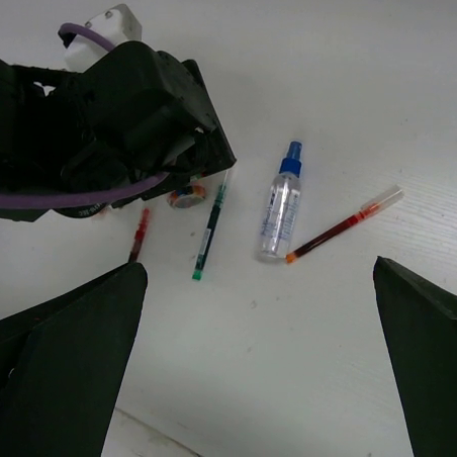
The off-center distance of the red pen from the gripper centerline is 79 millimeters to the right.
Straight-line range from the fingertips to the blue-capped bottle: 283 millimeters.
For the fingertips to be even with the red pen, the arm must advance 181 millimeters.
